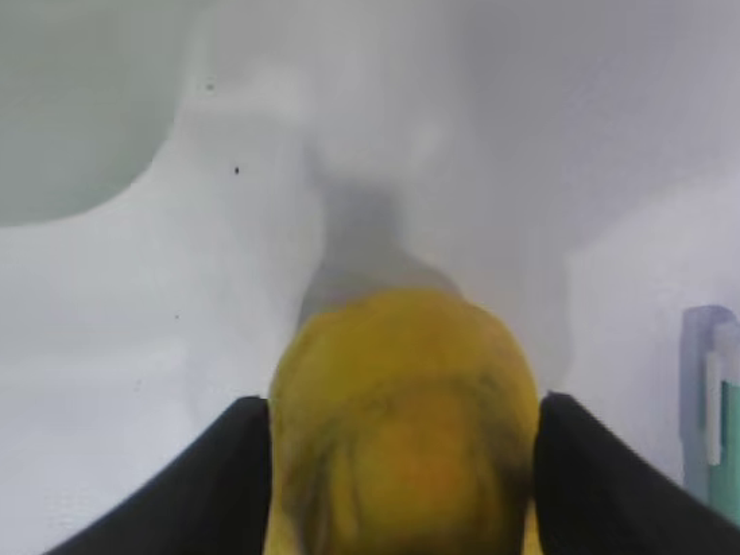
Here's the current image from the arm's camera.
I want to know how far the surface at column 210, row 531 is from the pear seen at column 403, row 454. (Unit: cm) A rough figure will do. Reply in plain English. Close to 3 cm.
Which is farther out, the surface at column 68, row 411 or the pear seen at column 403, row 454? Reply in plain English. The surface at column 68, row 411 is the farther one.
Tell me the distance from the viewpoint to the surface at column 627, row 18. (Unit: cm) A rough figure will do. Reply in plain English. Depth: 15 cm.
